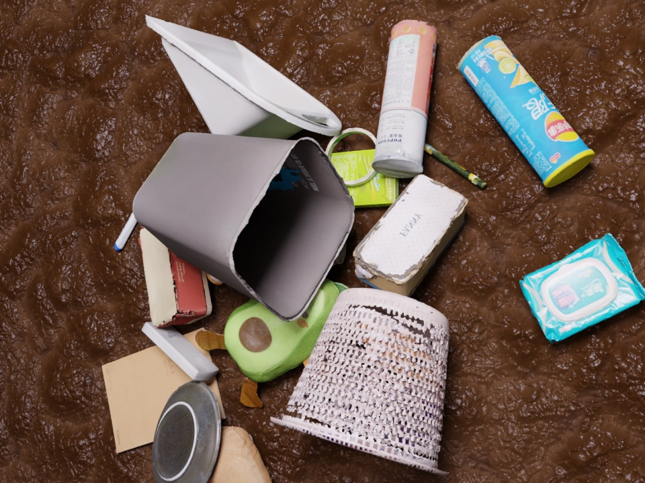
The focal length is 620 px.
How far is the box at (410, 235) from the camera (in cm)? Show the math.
Opposite edges: (447, 186), (371, 286)
Physical span across the view ~ 16.9 cm
Span in pixels = sqrt((447 - 371)**2 + (286 - 186)**2) = 126 px
Depth = focal length * physical span / span in pixels = 620 * 16.9 / 126 = 83.2 cm
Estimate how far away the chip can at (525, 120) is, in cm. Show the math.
Opposite edges: (469, 48), (574, 175)
Physical span across the view ~ 22.0 cm
Span in pixels = sqrt((574 - 469)**2 + (175 - 48)**2) = 165 px
Depth = focal length * physical span / span in pixels = 620 * 22.0 / 165 = 82.7 cm
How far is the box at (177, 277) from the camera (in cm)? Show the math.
Opposite edges: (146, 229), (160, 327)
Physical span across the view ~ 15.9 cm
Span in pixels = sqrt((160 - 146)**2 + (327 - 229)**2) = 99 px
Depth = focal length * physical span / span in pixels = 620 * 15.9 / 99 = 99.6 cm
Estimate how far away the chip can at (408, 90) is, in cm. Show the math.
Opposite edges: (413, 20), (396, 177)
Physical span across the view ~ 22.4 cm
Span in pixels = sqrt((413 - 396)**2 + (177 - 20)**2) = 158 px
Depth = focal length * physical span / span in pixels = 620 * 22.4 / 158 = 87.9 cm
